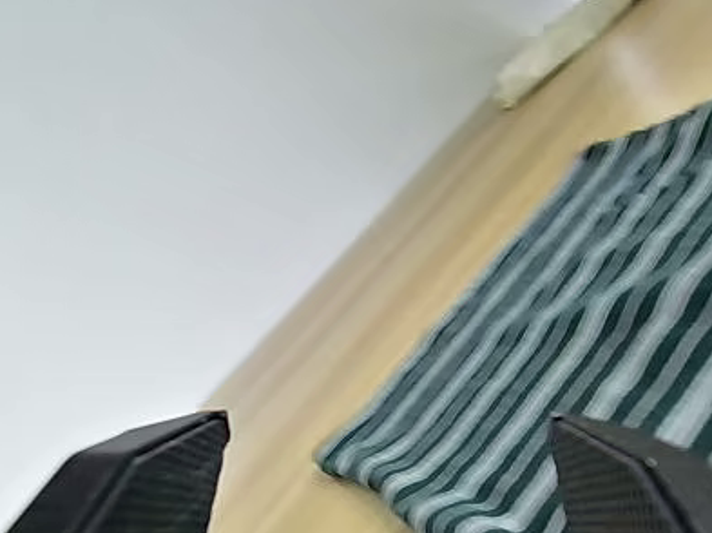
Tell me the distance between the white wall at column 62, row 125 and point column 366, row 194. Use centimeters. 36.0 cm.
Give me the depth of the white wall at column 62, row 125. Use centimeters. 62.0 cm.
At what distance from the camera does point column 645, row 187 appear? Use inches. 12.6 in.
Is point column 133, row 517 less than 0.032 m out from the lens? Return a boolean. False
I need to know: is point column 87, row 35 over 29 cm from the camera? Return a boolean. True
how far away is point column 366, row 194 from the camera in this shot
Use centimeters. 77.4 cm.
